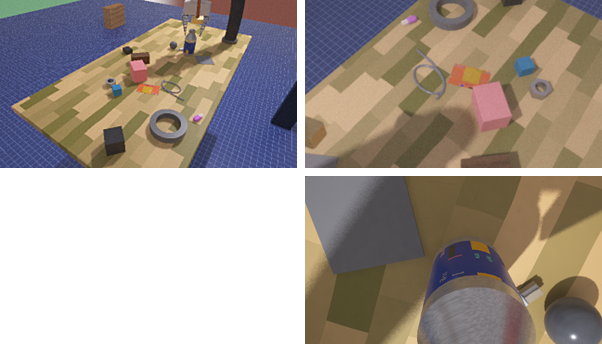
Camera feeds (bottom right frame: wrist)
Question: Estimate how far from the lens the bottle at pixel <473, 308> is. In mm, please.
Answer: It's about 105 mm away.

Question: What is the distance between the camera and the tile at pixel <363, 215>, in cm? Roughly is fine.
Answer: It's roughly 19 cm from the lens.

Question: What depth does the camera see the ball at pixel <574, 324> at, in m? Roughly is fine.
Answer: The camera is 0.18 m from the ball at pixel <574, 324>.

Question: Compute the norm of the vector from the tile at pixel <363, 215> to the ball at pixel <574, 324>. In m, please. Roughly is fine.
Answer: I get 0.18 m.

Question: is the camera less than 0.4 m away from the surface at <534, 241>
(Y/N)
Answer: Y

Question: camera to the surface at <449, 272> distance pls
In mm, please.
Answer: The depth is 134 mm.

